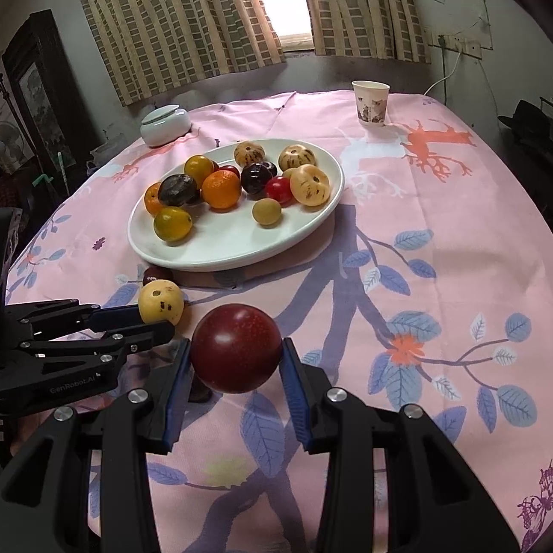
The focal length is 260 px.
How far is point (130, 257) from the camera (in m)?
0.302
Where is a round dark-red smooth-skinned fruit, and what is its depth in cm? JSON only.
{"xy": [235, 354], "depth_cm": 9.8}
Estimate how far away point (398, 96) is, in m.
0.457
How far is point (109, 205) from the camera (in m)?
0.428
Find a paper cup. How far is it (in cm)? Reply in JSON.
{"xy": [371, 93], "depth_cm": 32.8}
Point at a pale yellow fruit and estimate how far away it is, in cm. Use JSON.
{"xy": [161, 300], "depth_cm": 19.5}
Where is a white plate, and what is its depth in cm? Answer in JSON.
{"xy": [221, 240], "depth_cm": 26.6}
